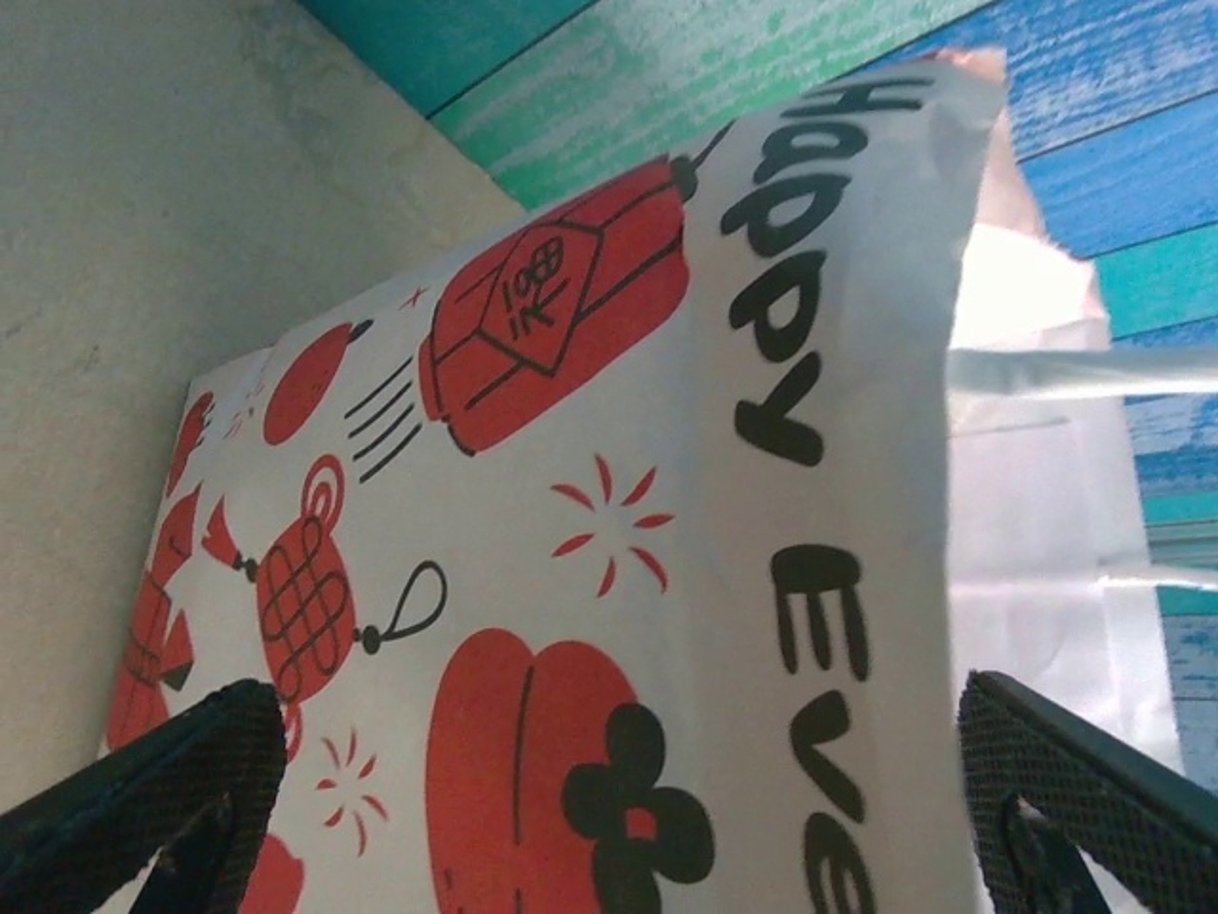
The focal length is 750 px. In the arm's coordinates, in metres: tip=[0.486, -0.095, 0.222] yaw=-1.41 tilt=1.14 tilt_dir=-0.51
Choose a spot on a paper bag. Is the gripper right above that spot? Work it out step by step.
Paper bag: pixel (628, 572)
Spot straight below the gripper: (46, 712)
Offset right in the picture: about 0.005 m
Offset up in the picture: about 0.019 m
Picture right, in the arm's axes = (cos(yaw), sin(yaw)) = (cos(-1.41), sin(-1.41)) = (0.160, -0.987)
Picture up, in the arm's axes = (-sin(yaw), cos(yaw)) = (0.987, 0.160)
Move = offset right * picture right + offset up * picture up = 0.005 * (0.160, -0.987) + 0.019 * (0.987, 0.160) = (0.020, -0.002) m
New position = tip + move = (0.486, -0.095) + (0.020, -0.002) = (0.506, -0.097) m
Distance to move = sqrt(0.020^2 + (-0.002)^2) = 0.02010 m
Lined up (within 0.02 m)? 0.02010 >= 0.02, so no
